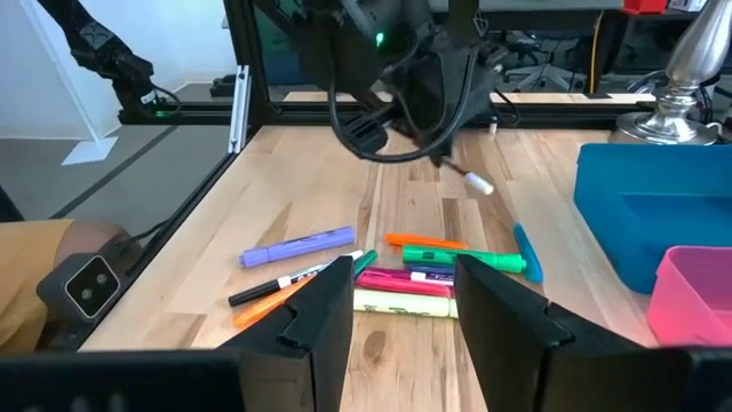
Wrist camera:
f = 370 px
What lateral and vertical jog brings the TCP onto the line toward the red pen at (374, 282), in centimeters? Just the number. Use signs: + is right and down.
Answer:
-1.0, 13.6
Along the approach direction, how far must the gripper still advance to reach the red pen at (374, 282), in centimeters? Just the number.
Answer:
20.9
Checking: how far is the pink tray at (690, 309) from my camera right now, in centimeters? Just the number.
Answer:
26.1
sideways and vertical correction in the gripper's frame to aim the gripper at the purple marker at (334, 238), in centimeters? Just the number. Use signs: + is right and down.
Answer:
-5.3, 11.8
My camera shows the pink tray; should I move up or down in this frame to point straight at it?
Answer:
down
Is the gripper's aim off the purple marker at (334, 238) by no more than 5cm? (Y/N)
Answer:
N
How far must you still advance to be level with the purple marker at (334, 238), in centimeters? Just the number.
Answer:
26.6
